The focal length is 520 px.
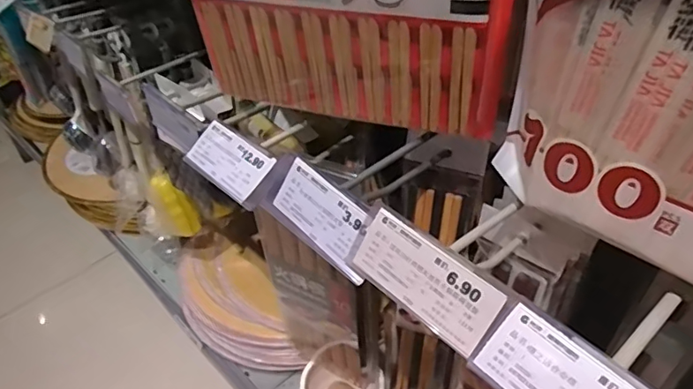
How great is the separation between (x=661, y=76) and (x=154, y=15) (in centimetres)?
77.2

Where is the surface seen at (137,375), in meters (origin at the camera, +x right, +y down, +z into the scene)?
(-0.469, 0.405, 1.137)

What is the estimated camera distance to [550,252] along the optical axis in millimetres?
357

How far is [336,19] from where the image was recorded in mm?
345

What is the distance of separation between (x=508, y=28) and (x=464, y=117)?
6.6 centimetres

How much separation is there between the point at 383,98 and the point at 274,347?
1.724 feet

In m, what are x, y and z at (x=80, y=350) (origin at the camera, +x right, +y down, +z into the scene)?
(-0.599, 0.352, 1.141)

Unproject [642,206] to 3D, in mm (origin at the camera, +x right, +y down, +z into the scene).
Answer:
(139, 6, 253)

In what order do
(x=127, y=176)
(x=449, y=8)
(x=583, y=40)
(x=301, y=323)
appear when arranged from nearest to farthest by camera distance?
(x=583, y=40) < (x=449, y=8) < (x=301, y=323) < (x=127, y=176)

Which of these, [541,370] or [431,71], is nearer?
[541,370]

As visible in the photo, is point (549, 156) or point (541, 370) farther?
point (549, 156)

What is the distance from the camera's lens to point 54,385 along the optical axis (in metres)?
1.092

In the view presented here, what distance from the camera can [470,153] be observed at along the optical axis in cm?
43.3

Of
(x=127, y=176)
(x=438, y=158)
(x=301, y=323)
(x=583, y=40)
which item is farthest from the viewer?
(x=127, y=176)

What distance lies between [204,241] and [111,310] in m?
0.399

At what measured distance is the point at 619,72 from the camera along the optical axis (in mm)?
235

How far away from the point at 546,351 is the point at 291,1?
0.259 m

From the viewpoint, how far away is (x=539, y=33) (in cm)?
26.7

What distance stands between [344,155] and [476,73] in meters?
0.178

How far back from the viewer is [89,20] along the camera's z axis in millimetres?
755

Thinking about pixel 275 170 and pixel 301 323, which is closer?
pixel 275 170

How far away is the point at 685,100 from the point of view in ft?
0.720

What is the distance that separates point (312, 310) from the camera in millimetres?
595
